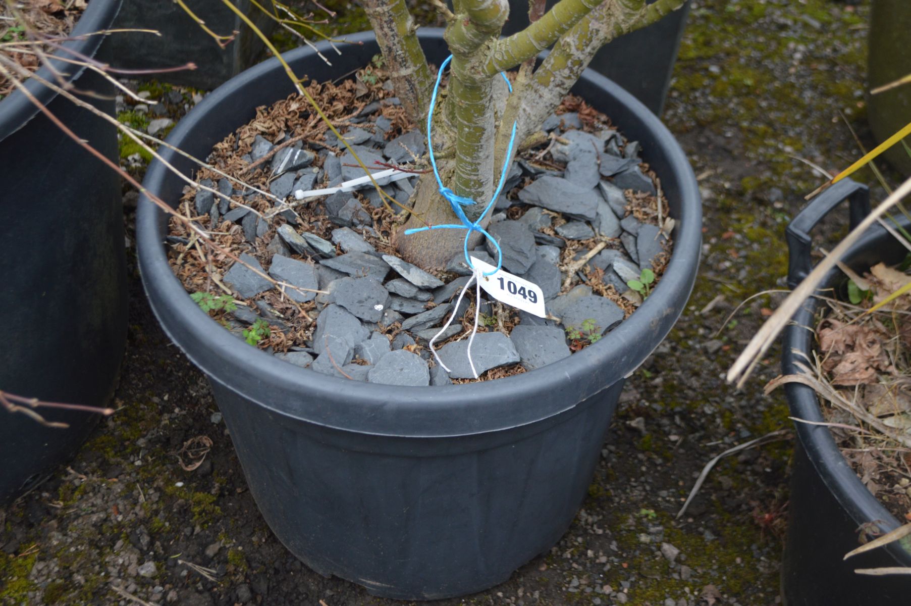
The black plastic plant pot at (415,444) measures 18.5 in across.
Along its longest axis, the auction tag at (510,289) measures 3.0 in.
